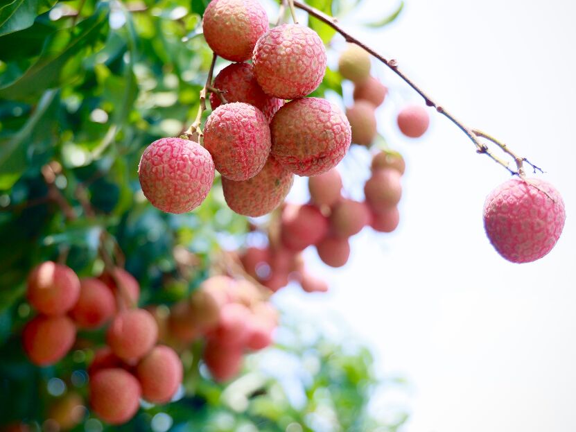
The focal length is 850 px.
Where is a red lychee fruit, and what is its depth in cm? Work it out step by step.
Position in the image: (523, 219)
Edges: (511, 261), (535, 179)
Apparent span = √((535 - 511)² + (261 - 179)²) = 85 px
True span ≈ 3.4 cm
Distance from the camera = focal length × true span / apparent span = 850 × 3.4 / 85 = 34.0 cm
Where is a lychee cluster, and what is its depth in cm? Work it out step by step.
Position in the image: (251, 118)
Edges: (184, 211), (299, 25)
Apparent span = √((299 - 184)² + (211 - 25)²) = 219 px
True span ≈ 8.7 cm
Distance from the camera = focal length × true span / apparent span = 850 × 8.7 / 219 = 33.8 cm
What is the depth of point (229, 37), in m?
0.35
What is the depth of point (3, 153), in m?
0.48
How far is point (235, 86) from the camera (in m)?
0.35
